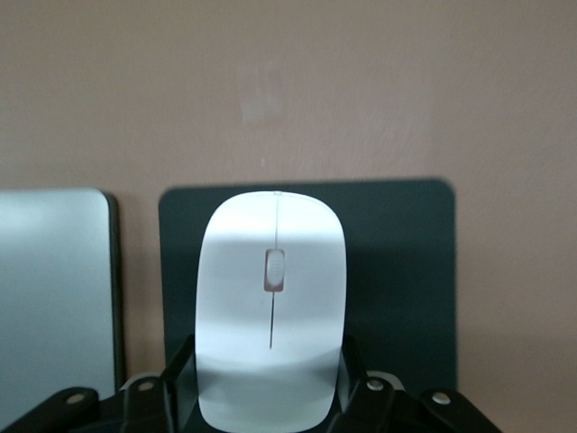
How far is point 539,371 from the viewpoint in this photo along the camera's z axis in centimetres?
18.9

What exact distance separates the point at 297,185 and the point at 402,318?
93 mm

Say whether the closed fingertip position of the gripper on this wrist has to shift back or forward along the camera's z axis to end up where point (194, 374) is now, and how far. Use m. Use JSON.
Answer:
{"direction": "back", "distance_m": 0.025}

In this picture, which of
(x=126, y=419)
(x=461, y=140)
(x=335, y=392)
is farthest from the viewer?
(x=461, y=140)

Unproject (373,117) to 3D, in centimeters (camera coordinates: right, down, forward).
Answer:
(4.4, -5.5, 18.8)

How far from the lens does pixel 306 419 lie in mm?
137

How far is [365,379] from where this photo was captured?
4.54 inches

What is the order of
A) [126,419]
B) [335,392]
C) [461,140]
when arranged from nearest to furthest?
[126,419], [335,392], [461,140]

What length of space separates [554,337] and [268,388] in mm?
162

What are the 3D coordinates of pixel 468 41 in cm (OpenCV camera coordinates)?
(9.5, -9.6, 18.6)

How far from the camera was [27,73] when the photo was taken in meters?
0.193

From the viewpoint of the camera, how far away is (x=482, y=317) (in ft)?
0.621

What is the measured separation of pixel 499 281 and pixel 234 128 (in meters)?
0.167

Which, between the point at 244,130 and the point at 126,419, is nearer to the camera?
the point at 126,419

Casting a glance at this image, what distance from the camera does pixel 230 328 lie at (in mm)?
129

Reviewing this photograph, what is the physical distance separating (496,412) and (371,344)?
0.078 meters

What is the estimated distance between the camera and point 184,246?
19.3 cm

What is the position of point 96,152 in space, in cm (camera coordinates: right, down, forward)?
(-10.9, -3.8, 19.3)

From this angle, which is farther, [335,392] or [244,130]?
[244,130]

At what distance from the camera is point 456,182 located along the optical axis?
18.8cm

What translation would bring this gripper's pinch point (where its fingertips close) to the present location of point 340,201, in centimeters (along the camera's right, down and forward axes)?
(3.7, -7.2, 2.5)

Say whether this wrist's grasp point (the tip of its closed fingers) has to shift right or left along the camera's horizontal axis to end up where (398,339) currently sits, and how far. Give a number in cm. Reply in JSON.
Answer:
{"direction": "right", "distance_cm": 6.9}

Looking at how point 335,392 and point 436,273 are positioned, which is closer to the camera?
point 335,392

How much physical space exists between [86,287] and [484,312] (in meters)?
0.216

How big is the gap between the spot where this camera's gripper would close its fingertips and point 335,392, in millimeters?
38

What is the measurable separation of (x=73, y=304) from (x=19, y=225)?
0.168 feet

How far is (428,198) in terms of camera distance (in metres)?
0.188
